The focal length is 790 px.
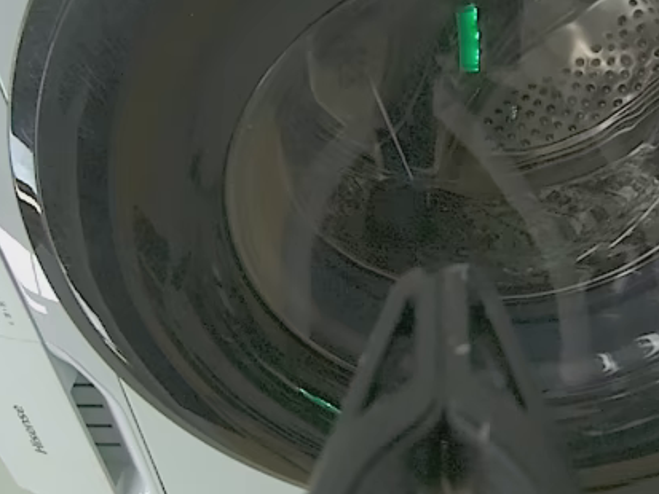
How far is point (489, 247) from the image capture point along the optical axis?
48.2 cm

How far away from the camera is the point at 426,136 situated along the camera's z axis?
433mm

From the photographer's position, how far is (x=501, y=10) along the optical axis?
0.370 metres

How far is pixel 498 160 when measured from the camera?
441 millimetres
